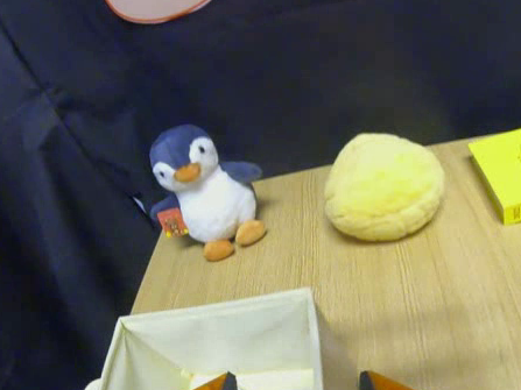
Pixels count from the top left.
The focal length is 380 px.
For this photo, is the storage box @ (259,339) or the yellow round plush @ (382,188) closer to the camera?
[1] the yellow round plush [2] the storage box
2
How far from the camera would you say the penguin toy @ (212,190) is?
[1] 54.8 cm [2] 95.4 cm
1
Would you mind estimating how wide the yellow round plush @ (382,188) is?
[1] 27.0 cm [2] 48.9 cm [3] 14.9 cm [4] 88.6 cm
3
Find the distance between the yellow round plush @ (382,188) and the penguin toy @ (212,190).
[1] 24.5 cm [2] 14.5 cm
1
